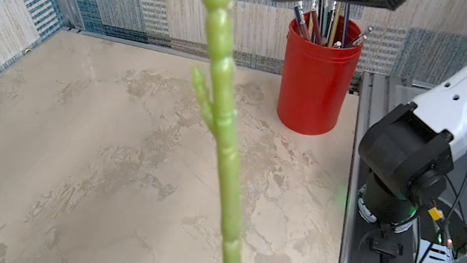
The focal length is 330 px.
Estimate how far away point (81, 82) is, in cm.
67.6
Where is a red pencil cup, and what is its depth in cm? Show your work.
Position in the image: (320, 67)
Edges: (282, 71), (347, 92)
Apparent size = √((347 - 282)² + (92 - 71)²) = 68 px
Physical size ≈ 10.4 cm
Distance from the camera = focal length · physical size / apparent size = 330 · 10.4 / 68 = 50.5 cm
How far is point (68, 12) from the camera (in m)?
0.852
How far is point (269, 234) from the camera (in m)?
0.436
